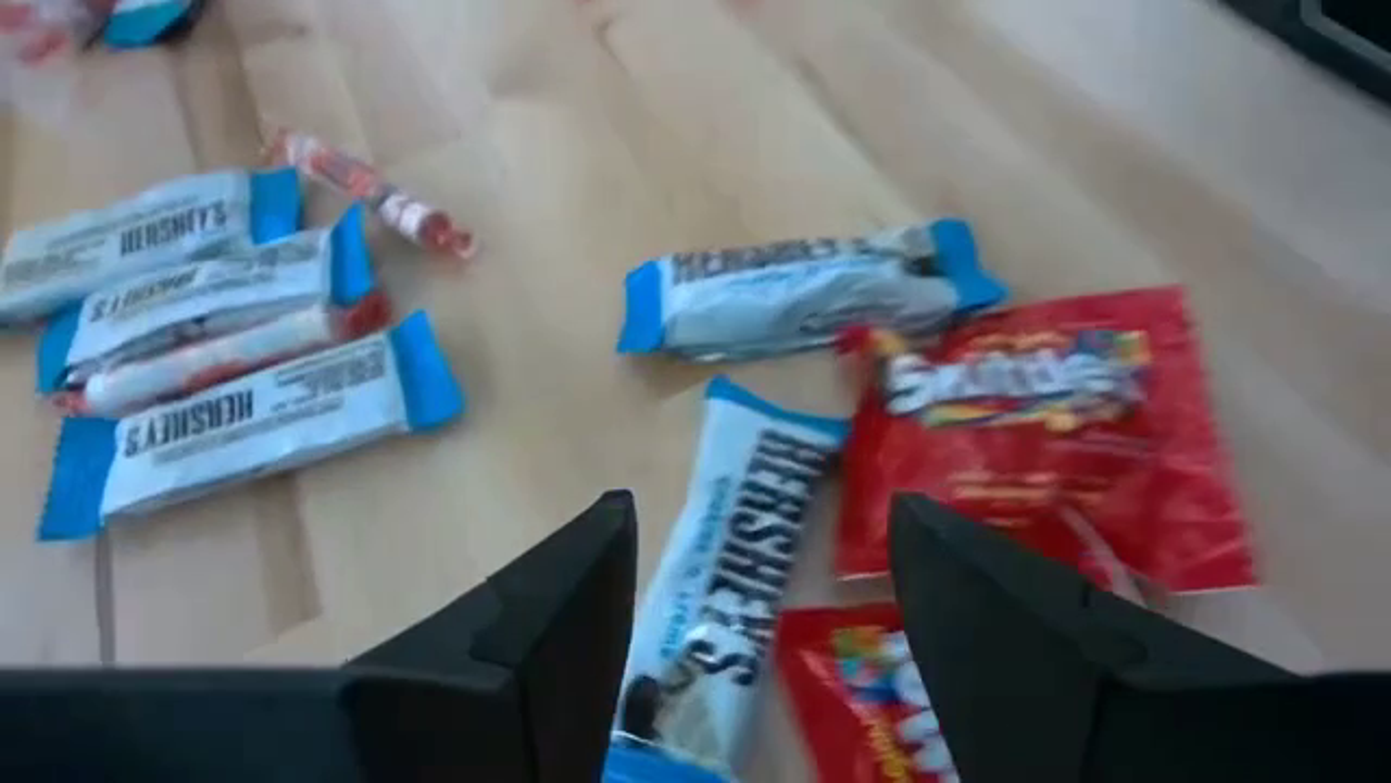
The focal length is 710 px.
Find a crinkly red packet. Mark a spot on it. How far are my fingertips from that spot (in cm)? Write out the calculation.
Where the fingertips would meet: pixel (766, 521), depth: about 11.0 cm
Crinkly red packet: pixel (1039, 420), depth: about 14.6 cm
Forward = object depth - fingertip depth = 14.6 - 11.0 = 3.6 cm
Right of the fingertips: about 6.0 cm
Down from the fingertips: about -1.4 cm
Straight-line distance = sqrt(forward^2 + right^2 + down^2) = sqrt(3.6^2 + 6.0^2 + (-1.4)^2) = 7.1 cm
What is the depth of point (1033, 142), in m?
0.208
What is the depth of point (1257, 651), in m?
0.135
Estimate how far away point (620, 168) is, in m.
0.215
